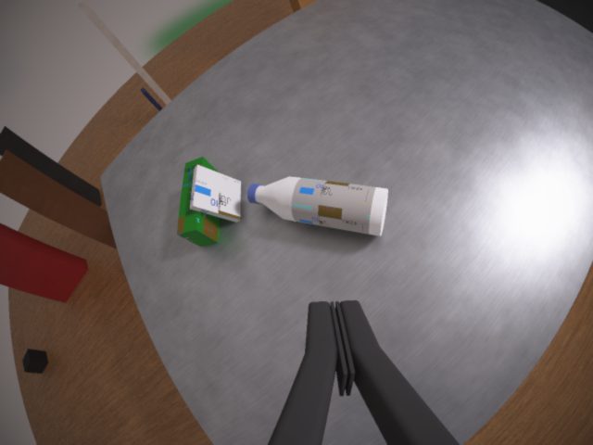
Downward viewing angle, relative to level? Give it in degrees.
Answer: 62°
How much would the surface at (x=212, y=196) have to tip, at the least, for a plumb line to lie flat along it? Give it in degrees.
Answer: 28°
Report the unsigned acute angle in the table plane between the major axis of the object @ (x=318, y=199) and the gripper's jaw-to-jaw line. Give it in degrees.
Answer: 17°
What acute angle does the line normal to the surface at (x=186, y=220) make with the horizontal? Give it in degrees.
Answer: 90°
